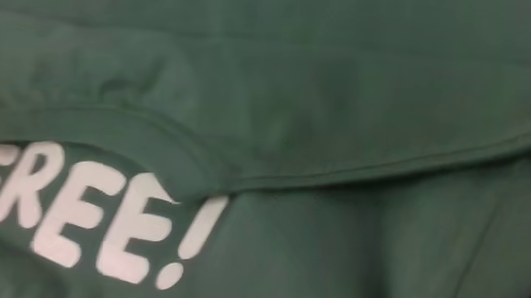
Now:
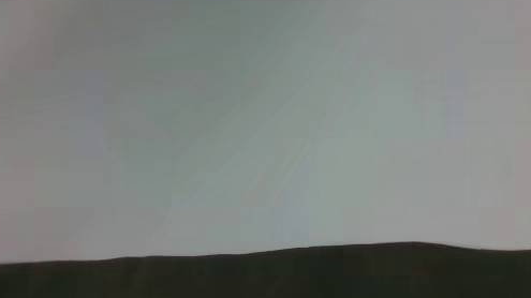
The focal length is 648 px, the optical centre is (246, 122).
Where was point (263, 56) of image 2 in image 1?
out of view
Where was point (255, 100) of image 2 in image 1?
out of view
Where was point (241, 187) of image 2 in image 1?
out of view
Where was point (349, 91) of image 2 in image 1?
out of view
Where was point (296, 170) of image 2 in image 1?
out of view
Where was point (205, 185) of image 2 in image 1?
out of view
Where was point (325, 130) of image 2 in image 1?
out of view
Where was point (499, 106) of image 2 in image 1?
out of view
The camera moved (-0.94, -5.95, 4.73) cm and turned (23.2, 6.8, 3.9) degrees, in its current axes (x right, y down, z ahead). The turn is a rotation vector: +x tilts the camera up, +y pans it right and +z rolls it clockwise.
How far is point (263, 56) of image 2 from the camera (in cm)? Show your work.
Match in image 1: out of view, so can't triangulate
Depth by eye ~ 59.2 cm
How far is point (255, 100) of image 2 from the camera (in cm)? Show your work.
Match in image 1: out of view, so can't triangulate
Depth by eye ~ 53.4 cm
